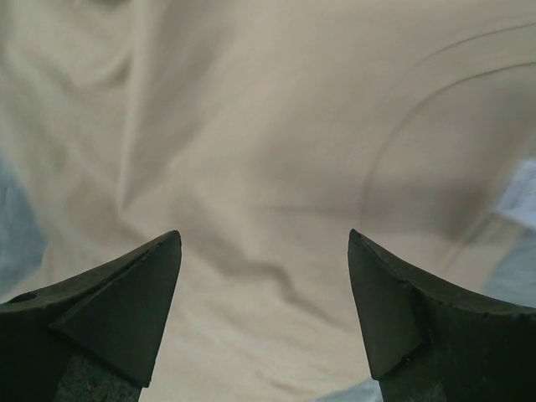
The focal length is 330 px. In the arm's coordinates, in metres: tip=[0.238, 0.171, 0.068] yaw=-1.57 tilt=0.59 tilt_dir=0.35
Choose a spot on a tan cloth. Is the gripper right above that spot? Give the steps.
Tan cloth: pixel (263, 129)
Where the gripper would land: (287, 200)
Offset right in the picture ~ -0.014 m
Offset up in the picture ~ 0.043 m
Picture right, in the arm's axes = (cos(yaw), sin(yaw)) = (cos(-1.57), sin(-1.57)) = (0.001, -1.000)
Picture up, in the arm's axes = (-sin(yaw), cos(yaw)) = (1.000, 0.001)
Move = offset right * picture right + offset up * picture up = -0.014 * (0.001, -1.000) + 0.043 * (1.000, 0.001) = (0.043, 0.014) m
New position = tip + move = (0.238, 0.171) + (0.043, 0.014) = (0.281, 0.185) m
Length of the move = sqrt(0.043**2 + 0.014**2) = 0.045 m
Lined up (within 0.02 m)? 0.045 >= 0.02, so no
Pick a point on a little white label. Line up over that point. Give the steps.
Little white label: pixel (516, 204)
Where the gripper would land: (287, 200)
Offset right in the picture ~ 0.126 m
Offset up in the picture ~ 0.007 m
Picture right, in the arm's axes = (cos(yaw), sin(yaw)) = (cos(-1.57), sin(-1.57)) = (0.001, -1.000)
Picture up, in the arm's axes = (-sin(yaw), cos(yaw)) = (1.000, 0.001)
Move = offset right * picture right + offset up * picture up = 0.126 * (0.001, -1.000) + 0.007 * (1.000, 0.001) = (0.007, -0.126) m
New position = tip + move = (0.238, 0.171) + (0.007, -0.126) = (0.245, 0.045) m
Length of the move = sqrt(0.007**2 + (-0.126)**2) = 0.126 m
Lined up to begin with (within 0.02 m)? 0.126 >= 0.02, so no
